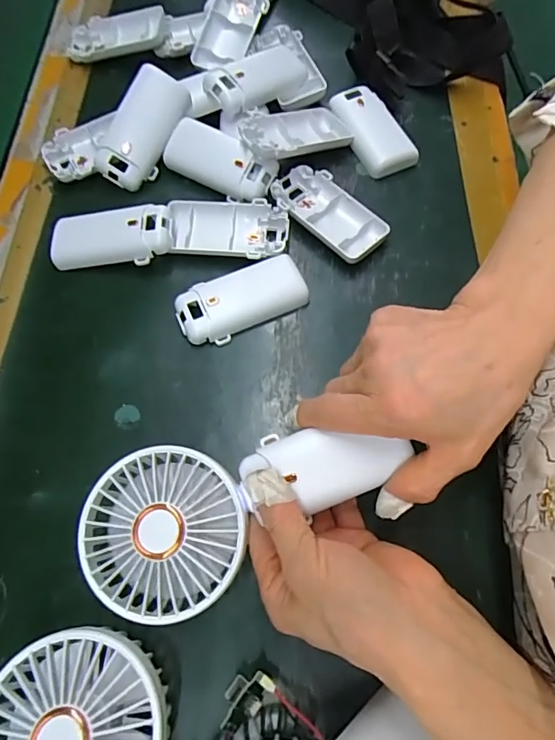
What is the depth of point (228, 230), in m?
0.36
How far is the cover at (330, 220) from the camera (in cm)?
37.0
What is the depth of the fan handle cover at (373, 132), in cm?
39.8
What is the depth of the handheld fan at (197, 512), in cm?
25.8
